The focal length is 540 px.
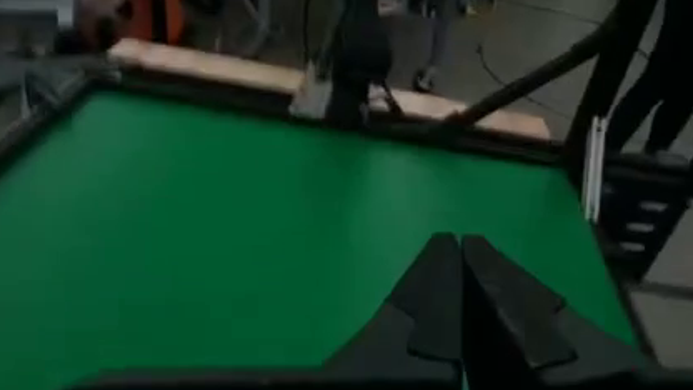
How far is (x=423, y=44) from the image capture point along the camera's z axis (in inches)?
137.67

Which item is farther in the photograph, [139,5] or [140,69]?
[139,5]

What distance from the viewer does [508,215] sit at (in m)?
0.711

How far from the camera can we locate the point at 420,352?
0.204 feet

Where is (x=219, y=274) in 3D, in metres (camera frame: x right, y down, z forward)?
(-0.125, 0.079, 0.569)

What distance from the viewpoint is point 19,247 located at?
0.568 m

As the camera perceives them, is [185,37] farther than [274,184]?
Yes

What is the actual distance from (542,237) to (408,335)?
0.666 meters

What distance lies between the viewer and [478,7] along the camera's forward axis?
4.290 m

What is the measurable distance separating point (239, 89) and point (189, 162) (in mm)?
202

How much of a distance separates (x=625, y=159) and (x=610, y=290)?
1.112 ft

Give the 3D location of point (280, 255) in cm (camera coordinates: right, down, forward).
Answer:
(-6.8, 6.5, 60.0)

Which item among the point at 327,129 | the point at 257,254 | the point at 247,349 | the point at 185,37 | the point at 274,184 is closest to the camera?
the point at 247,349

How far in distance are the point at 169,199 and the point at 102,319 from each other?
174 mm

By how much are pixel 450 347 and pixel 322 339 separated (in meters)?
0.472

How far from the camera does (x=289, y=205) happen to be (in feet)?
2.200

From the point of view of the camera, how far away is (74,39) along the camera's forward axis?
1.917 metres

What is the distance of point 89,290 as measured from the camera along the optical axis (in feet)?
1.754

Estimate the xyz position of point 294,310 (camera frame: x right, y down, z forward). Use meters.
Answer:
(-0.049, 0.112, 0.543)

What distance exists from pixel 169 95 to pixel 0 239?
324mm

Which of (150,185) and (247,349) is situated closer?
(247,349)

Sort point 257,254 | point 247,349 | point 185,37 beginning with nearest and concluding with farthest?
point 247,349 < point 257,254 < point 185,37

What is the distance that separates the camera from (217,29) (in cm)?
296.0
